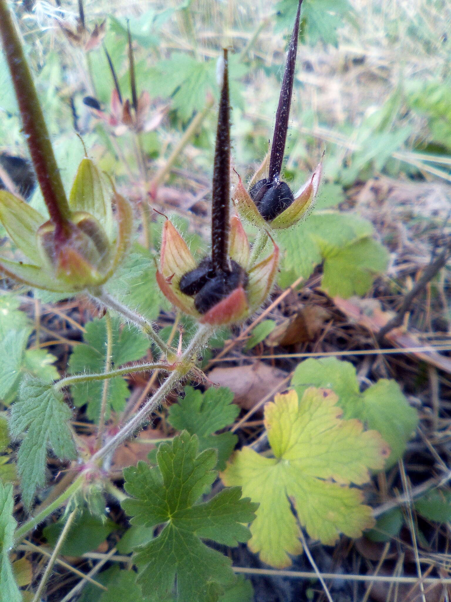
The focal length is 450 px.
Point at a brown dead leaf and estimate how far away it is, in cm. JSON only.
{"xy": [248, 381], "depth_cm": 7.8}
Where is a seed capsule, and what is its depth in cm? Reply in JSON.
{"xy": [271, 197], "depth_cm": 4.8}
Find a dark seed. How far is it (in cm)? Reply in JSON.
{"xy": [219, 287], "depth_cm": 4.0}
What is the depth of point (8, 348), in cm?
6.4
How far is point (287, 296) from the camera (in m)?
0.095
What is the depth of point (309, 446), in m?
0.064
